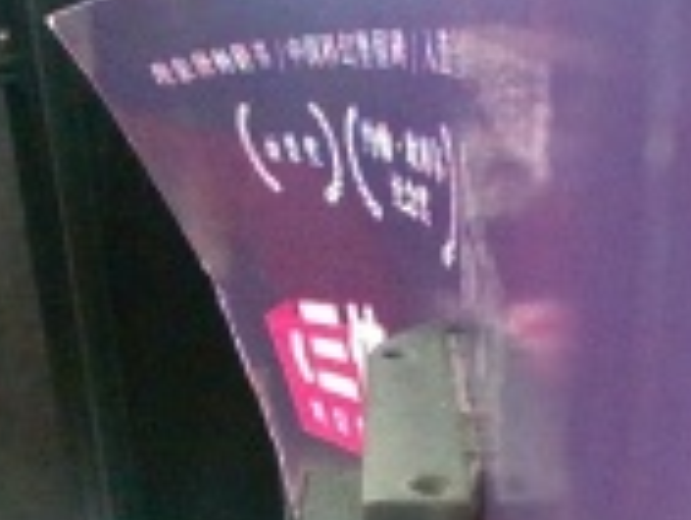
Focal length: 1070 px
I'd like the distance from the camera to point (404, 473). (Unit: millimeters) 95 mm
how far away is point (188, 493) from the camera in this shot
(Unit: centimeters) 171.3 cm
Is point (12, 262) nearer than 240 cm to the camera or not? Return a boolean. true
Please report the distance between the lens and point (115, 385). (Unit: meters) 1.703 m
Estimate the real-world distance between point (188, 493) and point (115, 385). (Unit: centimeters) 20.9 cm
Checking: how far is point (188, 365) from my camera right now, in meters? 1.663 m
